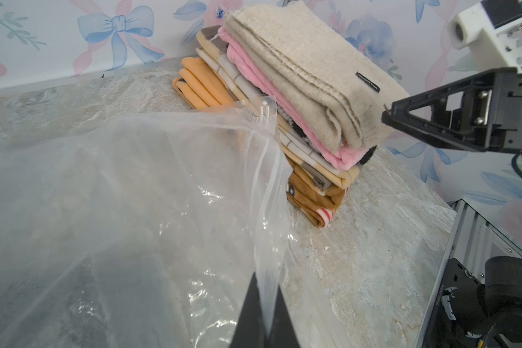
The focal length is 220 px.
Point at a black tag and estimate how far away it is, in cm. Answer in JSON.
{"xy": [365, 80], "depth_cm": 38.4}
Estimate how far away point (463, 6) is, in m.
0.467
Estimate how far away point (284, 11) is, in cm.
43.8
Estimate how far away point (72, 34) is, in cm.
41.4
